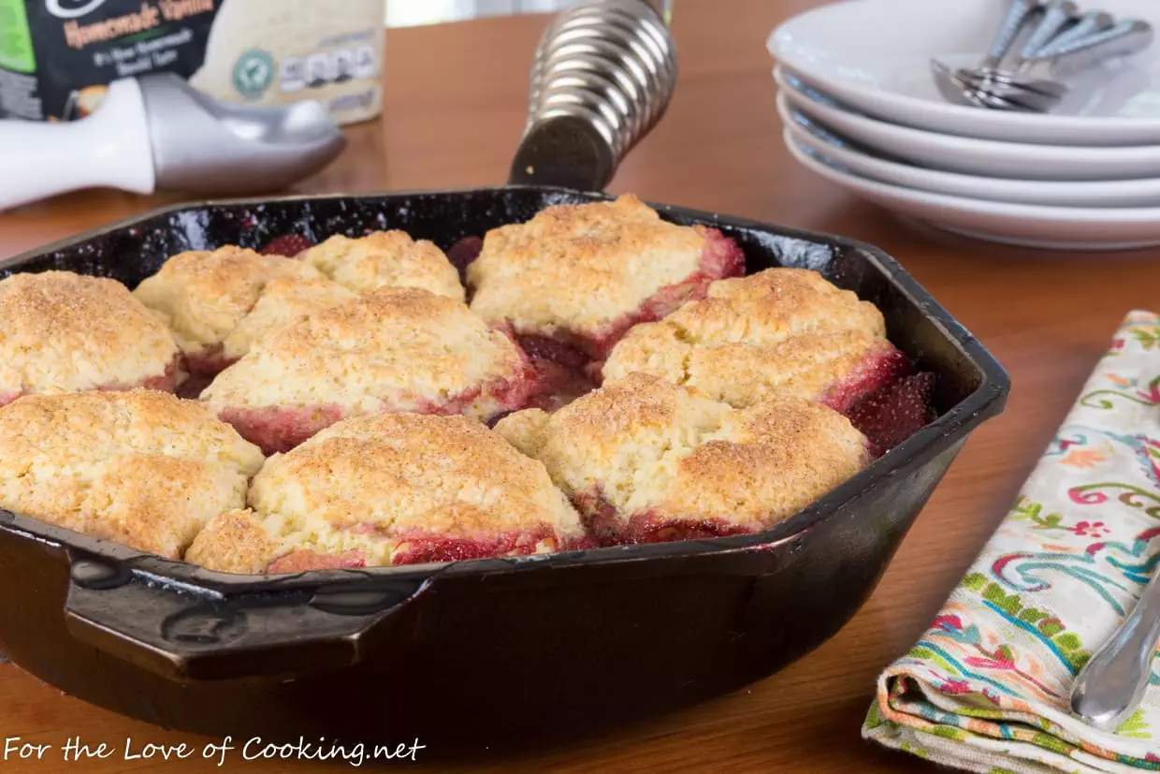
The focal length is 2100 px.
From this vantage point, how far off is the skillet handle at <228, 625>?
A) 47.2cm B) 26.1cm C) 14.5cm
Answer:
A
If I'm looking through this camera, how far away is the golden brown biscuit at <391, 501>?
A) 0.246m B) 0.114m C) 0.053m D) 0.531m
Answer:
D
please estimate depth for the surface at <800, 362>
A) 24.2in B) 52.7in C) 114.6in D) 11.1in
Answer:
A
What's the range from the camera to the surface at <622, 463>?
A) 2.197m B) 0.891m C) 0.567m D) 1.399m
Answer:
C
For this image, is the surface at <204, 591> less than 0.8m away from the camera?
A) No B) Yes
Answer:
B
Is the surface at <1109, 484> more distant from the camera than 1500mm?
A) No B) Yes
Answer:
A
